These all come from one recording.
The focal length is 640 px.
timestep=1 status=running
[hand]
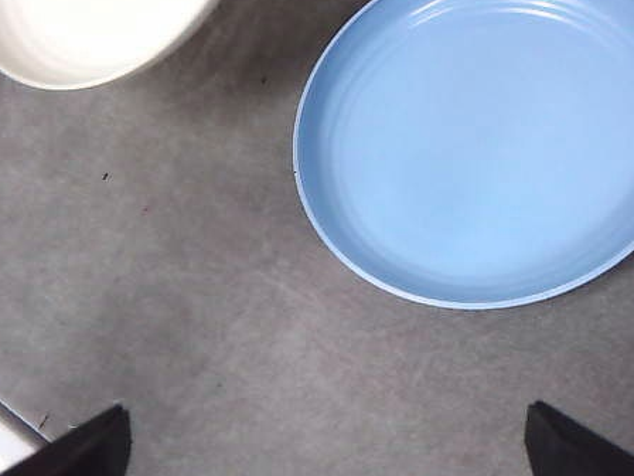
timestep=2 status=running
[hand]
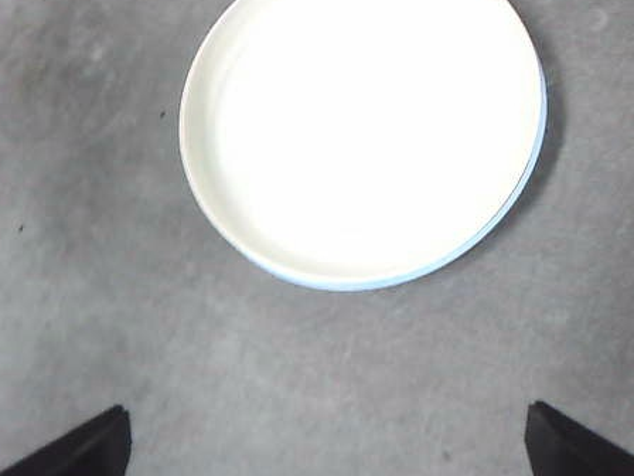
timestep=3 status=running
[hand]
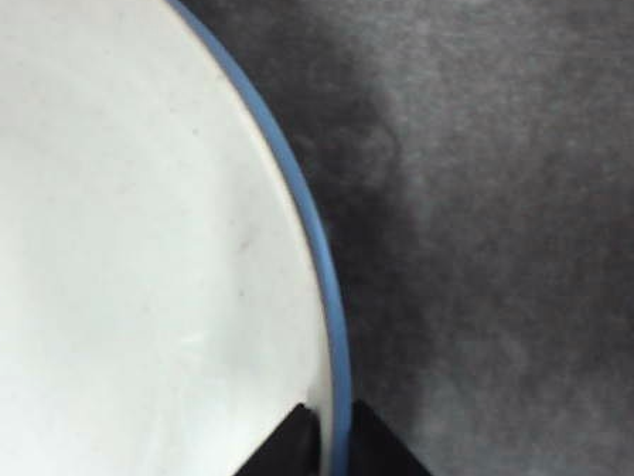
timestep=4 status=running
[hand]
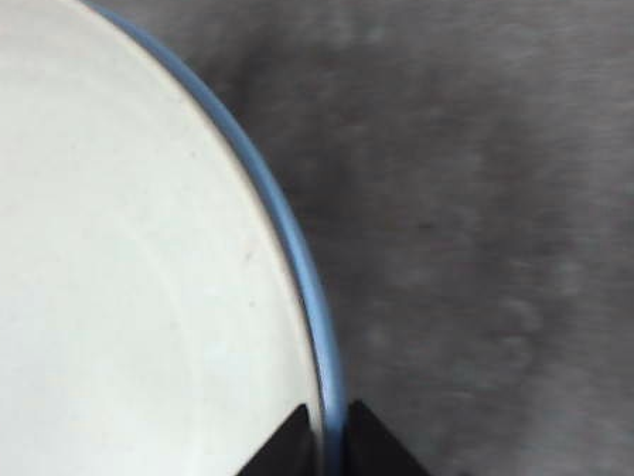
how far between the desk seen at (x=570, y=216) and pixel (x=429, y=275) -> Best guess: 2.0in.
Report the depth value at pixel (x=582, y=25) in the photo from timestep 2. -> I'd estimate 14.7in.
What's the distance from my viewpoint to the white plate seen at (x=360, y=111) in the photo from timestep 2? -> About 15.4in.
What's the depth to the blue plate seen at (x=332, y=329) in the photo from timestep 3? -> 4.5in, roughly.
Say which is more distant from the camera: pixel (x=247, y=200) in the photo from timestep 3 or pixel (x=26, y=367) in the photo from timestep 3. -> Pixel (x=26, y=367) in the photo from timestep 3 is further away.
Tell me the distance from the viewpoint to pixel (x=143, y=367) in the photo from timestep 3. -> Estimated at 5.8in.
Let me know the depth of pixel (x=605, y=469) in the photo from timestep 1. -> The depth is 3.6in.
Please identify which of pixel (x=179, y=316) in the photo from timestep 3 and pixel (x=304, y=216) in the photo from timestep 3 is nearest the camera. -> I'd say pixel (x=304, y=216) in the photo from timestep 3.
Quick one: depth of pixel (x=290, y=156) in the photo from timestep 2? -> 15.3in.
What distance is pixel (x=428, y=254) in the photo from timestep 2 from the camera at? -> The camera is 13.5in from pixel (x=428, y=254) in the photo from timestep 2.
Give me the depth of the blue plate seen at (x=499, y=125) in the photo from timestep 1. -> Depth: 13.5in.
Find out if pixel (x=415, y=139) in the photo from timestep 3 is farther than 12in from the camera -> no
